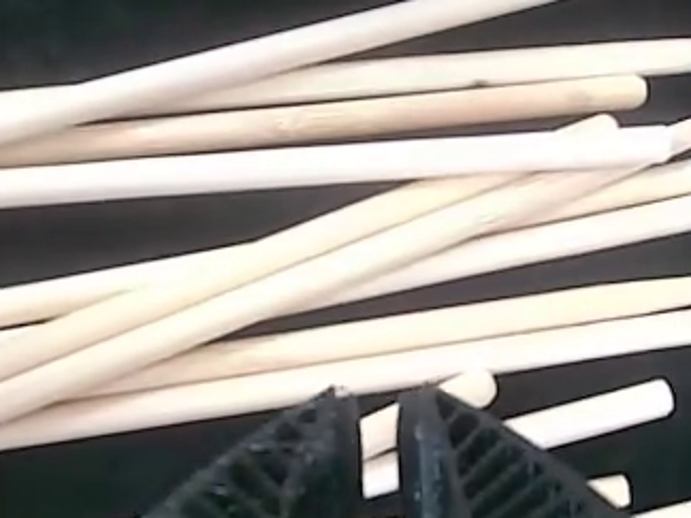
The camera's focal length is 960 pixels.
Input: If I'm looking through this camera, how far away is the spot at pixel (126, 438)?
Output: The estimated depth of the spot at pixel (126, 438) from the camera is 15.8 cm.
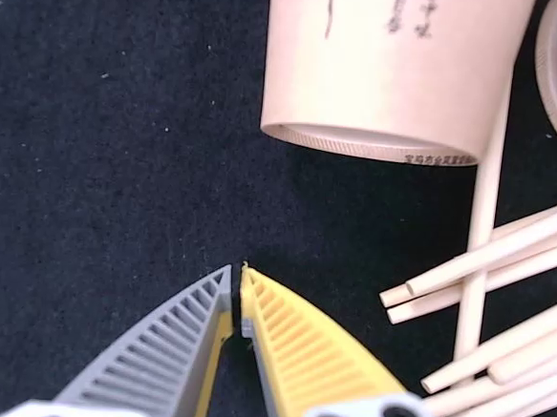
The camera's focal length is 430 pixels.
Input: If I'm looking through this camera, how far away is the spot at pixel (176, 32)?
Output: The estimated depth of the spot at pixel (176, 32) from the camera is 17.1 cm.
